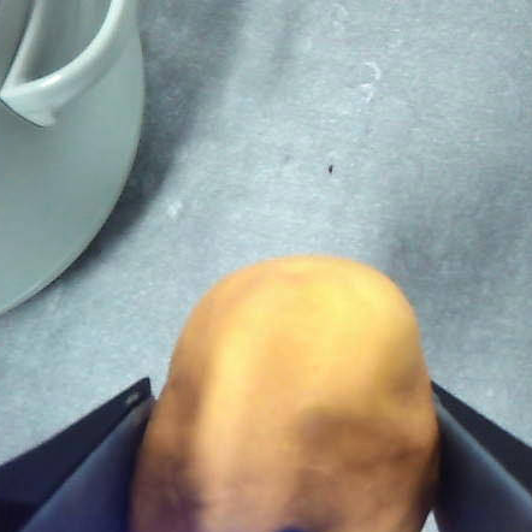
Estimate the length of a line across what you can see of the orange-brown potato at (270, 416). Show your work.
Physical size ≈ 5.7 cm
Opposite edges: (152, 416), (435, 416)
Size in pixels = 435 - 152 = 283 px
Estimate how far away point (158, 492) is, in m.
0.100
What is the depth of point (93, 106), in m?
0.228
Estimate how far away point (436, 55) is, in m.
0.290
